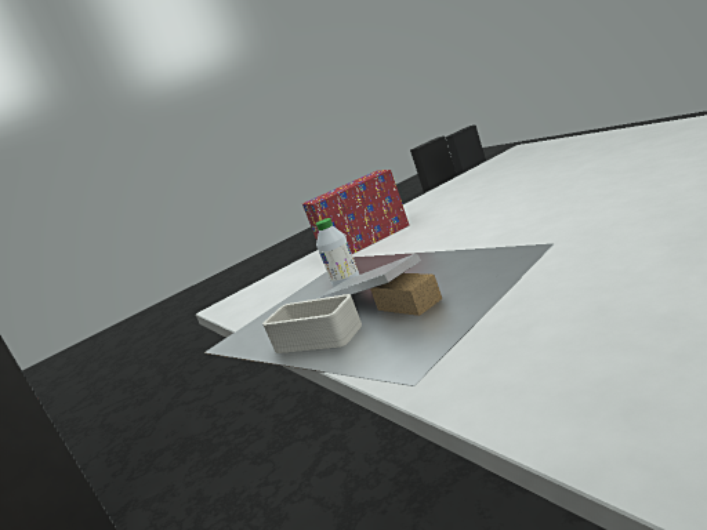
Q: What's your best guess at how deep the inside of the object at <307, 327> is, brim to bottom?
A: 5 cm
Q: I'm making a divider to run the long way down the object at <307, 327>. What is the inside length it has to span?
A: 13 cm
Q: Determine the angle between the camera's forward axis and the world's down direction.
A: 74 degrees
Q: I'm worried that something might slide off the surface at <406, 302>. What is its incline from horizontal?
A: 89 degrees
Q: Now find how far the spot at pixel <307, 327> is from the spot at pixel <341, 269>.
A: 25 cm
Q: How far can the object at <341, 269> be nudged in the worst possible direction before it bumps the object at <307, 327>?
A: 16 cm
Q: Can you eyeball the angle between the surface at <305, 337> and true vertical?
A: 0 degrees
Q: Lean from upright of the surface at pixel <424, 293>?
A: 1 degree
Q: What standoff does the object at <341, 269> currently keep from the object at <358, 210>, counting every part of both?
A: 13 cm
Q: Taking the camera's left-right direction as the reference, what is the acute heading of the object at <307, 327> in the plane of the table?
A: 26 degrees
